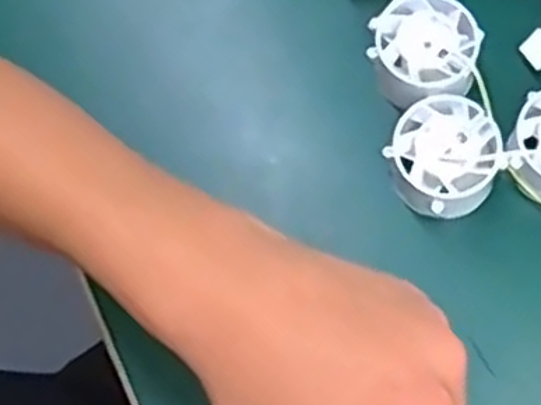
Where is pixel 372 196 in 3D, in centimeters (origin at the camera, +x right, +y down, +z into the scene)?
(4.9, -0.3, 43.3)

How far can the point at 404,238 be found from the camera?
43.5cm

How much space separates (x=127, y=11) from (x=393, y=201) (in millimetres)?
180

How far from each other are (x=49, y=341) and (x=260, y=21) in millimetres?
238

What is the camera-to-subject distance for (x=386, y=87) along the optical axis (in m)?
0.445

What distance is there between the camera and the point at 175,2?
493 millimetres

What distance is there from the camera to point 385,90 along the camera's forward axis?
445 mm

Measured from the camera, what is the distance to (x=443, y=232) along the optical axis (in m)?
0.434

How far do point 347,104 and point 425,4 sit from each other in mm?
64

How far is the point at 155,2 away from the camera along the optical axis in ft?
1.623

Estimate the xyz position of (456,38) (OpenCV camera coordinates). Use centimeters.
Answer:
(9.0, -7.9, 42.4)

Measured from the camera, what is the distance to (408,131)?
1.355 feet

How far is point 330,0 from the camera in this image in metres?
0.477

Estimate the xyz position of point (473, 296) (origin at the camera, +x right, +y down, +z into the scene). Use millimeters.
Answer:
(97, 45, 433)

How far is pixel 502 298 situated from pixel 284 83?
0.155 m

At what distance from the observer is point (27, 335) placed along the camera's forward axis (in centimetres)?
57.5
